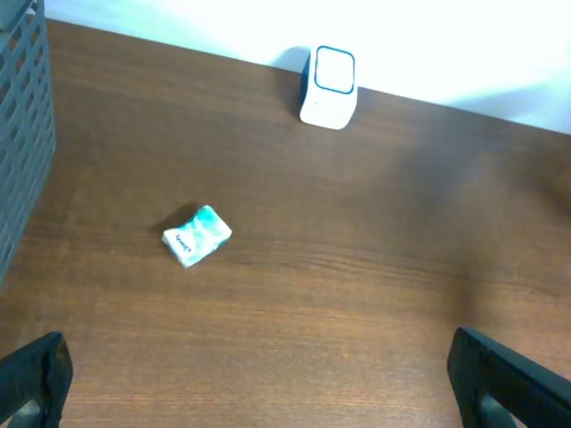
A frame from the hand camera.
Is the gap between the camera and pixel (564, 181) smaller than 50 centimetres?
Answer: Nope
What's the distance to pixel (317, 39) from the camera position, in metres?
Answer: 0.709 metres
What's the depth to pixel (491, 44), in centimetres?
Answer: 73.7 centimetres
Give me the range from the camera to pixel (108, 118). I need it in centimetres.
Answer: 57.0 centimetres
